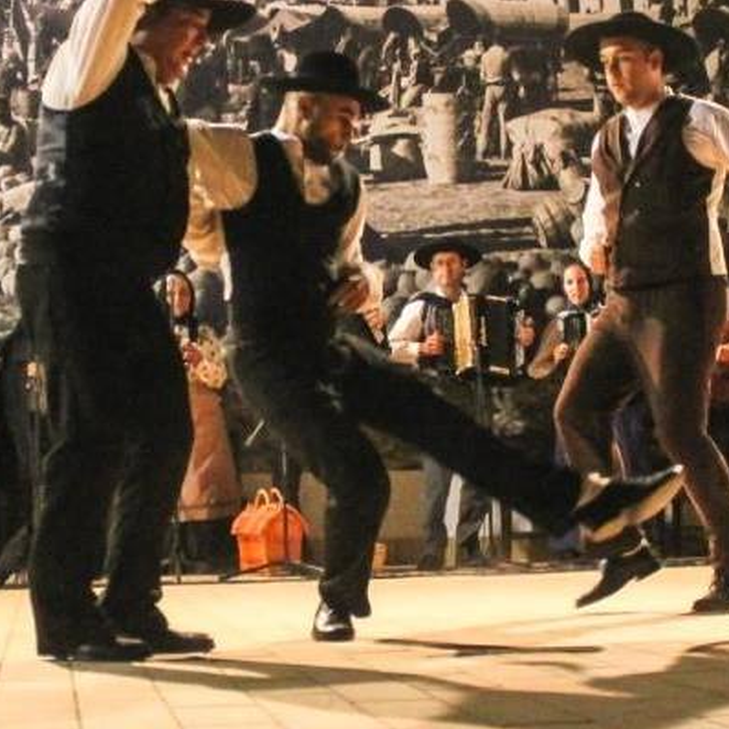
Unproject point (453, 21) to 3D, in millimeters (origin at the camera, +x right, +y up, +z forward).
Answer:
(564, 2178, 10942)

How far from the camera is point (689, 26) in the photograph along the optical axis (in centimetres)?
1107

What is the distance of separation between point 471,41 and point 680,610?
19.2ft

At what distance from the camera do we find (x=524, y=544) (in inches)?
419

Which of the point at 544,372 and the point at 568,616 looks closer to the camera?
the point at 568,616

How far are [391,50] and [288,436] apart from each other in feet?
21.5

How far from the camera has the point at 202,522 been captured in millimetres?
10245

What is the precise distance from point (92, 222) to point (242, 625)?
2096 millimetres

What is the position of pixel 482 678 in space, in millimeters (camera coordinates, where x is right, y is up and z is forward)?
(257, -681, 3840)

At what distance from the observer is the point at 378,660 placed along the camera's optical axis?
4315mm

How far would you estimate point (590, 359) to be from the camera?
18.3 feet

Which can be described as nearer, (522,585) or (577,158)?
(522,585)

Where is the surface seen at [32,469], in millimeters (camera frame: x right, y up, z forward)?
(-1814, -572, 9541)

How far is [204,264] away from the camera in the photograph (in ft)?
16.0

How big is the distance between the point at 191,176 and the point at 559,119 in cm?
664

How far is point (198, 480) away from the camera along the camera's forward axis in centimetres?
987

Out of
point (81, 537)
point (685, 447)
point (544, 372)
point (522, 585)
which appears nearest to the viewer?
point (81, 537)

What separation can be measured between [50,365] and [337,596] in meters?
1.21

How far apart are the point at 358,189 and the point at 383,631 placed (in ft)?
4.52

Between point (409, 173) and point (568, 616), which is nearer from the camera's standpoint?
point (568, 616)

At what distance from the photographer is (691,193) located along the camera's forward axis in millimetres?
5358

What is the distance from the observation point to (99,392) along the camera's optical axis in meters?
4.11

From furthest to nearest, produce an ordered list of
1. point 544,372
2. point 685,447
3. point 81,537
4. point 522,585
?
1. point 544,372
2. point 522,585
3. point 685,447
4. point 81,537
